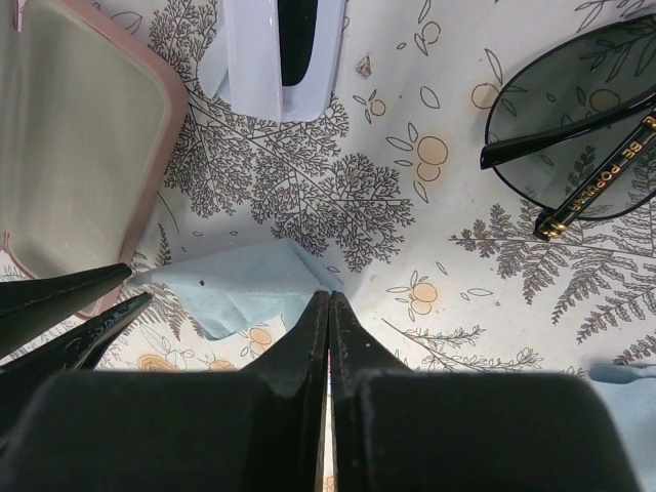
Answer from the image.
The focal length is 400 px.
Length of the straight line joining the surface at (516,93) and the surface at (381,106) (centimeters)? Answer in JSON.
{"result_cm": 4.3}
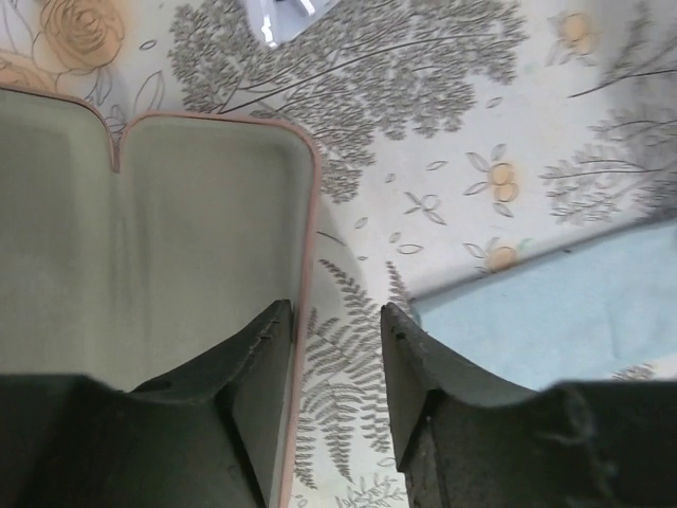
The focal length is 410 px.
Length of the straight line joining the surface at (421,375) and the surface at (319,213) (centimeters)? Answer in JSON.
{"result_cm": 9.7}
